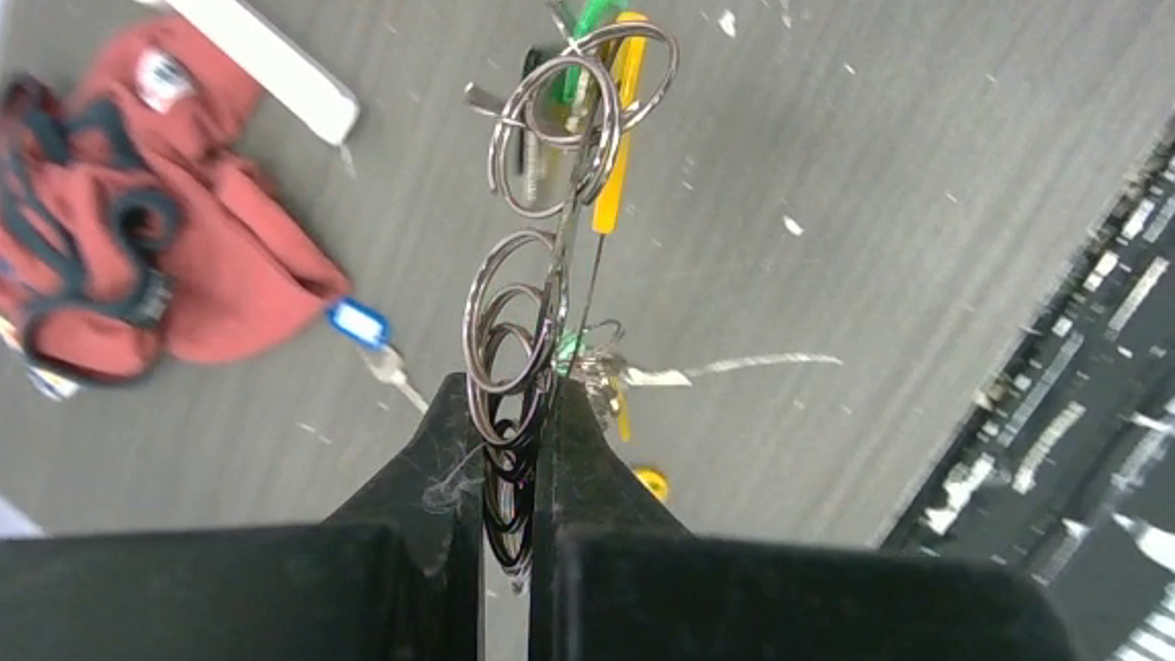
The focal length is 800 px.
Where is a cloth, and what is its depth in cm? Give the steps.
Position in the image: (125, 242)
Endpoints: (74, 90), (197, 360)
Apparent size = √((197 − 74)² + (360 − 90)²) = 297 px
Physical size ≈ 20.1 cm
Depth = focal length × physical size ÷ apparent size = 800 × 20.1 ÷ 297 = 54.1 cm
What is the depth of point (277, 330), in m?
0.52
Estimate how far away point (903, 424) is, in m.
0.40
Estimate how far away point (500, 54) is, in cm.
44.9
